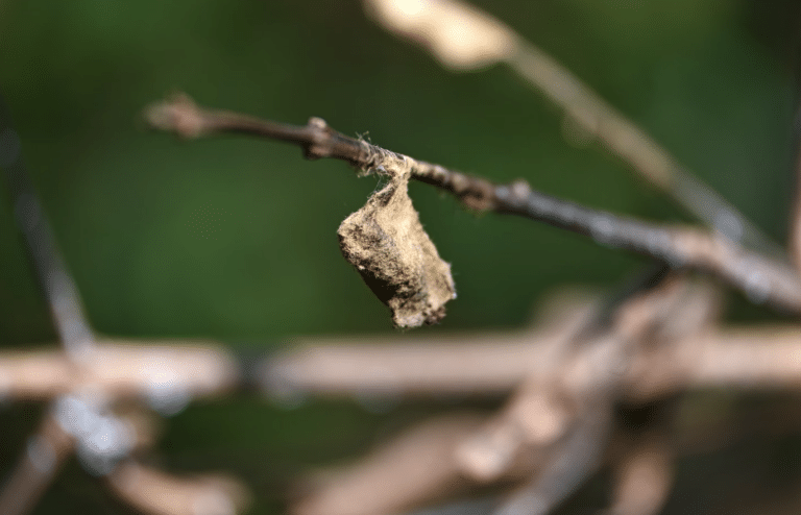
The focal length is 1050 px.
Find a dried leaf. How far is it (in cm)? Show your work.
Location: (398, 253)
Edges: (384, 166), (426, 322)
Span in the image = √((426 − 384)² + (322 − 166)²) = 162 px
Physical span ≈ 1.9 cm
Depth = focal length × physical span / span in the image = 1050 × 1.9 / 162 = 12.3 cm
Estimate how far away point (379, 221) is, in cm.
12.2
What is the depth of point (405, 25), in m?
0.182
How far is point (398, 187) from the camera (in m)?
0.121
